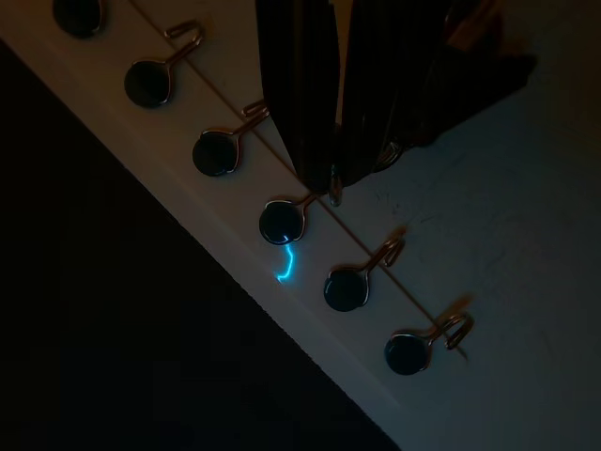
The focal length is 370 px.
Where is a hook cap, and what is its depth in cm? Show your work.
Pixel: (280, 222)
Edges: (259, 223), (302, 223)
Size in the image = 302 - 259 = 43 px
Actual size ~ 2.0 cm
Depth = focal length * actual size / size in the image = 370 * 2.0 / 43 = 17.2 cm
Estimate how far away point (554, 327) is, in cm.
17.3
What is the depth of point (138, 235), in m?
0.191
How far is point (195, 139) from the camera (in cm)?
17.4
